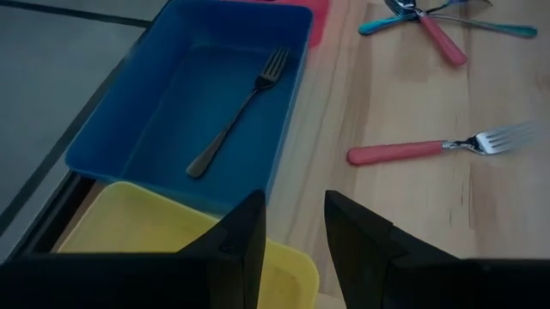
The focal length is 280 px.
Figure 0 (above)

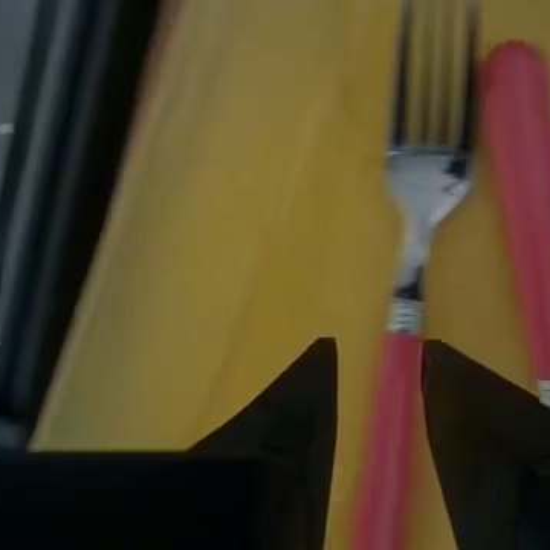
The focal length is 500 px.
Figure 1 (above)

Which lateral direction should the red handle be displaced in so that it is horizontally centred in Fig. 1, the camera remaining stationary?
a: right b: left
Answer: b
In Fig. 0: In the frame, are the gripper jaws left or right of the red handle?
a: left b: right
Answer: a
